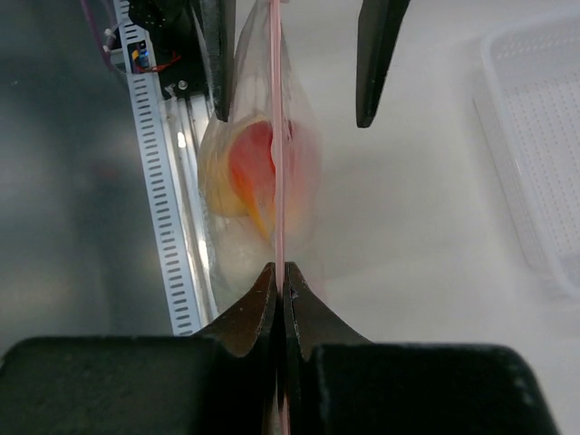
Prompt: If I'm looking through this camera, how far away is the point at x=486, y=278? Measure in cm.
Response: 49.8cm.

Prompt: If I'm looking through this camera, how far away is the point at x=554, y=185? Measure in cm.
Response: 51.2cm.

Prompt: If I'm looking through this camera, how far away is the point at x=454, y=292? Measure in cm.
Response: 49.6cm.

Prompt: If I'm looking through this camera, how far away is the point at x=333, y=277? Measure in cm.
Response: 49.9cm.

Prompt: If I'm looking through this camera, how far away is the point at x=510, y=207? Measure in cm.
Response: 50.2cm.

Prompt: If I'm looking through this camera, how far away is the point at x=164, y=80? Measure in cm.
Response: 53.3cm.

